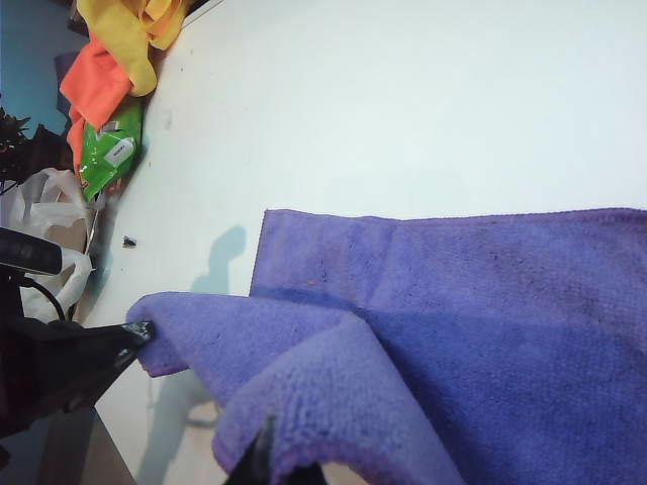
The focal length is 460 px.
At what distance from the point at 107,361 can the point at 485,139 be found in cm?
25.0

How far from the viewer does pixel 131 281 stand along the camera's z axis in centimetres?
61.0

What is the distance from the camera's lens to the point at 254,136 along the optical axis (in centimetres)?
42.4

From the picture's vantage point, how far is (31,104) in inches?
105.62

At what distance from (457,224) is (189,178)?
382 millimetres

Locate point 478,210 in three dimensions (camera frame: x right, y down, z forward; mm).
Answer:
(72, -15, 223)

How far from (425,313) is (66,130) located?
2.666 ft

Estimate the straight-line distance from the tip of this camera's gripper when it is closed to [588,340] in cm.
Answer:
12.5

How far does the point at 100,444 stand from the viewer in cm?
269.9

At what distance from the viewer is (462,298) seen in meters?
0.211

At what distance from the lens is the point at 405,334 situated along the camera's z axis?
9.04 inches

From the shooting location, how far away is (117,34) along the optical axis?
2.154ft

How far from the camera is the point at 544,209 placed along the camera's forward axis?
0.198 meters

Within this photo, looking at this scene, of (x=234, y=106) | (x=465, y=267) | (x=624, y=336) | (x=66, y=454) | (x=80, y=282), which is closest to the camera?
(x=624, y=336)

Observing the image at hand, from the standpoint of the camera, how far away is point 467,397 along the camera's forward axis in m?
0.198

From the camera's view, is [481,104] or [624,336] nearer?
[624,336]

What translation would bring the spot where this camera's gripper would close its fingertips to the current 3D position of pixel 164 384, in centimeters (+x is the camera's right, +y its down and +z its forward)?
(-15.8, 10.8, 37.1)

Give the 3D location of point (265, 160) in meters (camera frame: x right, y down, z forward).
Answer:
(-0.055, -0.070, 0.398)

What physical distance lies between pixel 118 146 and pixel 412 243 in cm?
56.0

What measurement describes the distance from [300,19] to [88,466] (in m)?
3.201

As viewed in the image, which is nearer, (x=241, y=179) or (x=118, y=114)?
(x=241, y=179)

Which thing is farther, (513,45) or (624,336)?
(513,45)

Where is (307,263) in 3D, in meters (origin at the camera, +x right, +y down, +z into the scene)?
(-0.015, 0.015, 0.316)

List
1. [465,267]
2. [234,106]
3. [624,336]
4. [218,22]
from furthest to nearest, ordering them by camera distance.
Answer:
[218,22] > [234,106] > [465,267] > [624,336]

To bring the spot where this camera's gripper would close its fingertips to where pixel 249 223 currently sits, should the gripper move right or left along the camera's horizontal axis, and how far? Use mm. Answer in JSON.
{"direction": "left", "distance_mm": 61}

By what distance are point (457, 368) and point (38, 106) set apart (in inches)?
124.81

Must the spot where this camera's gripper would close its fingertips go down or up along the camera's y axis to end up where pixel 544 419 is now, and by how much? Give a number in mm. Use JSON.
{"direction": "down", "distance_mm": 30}
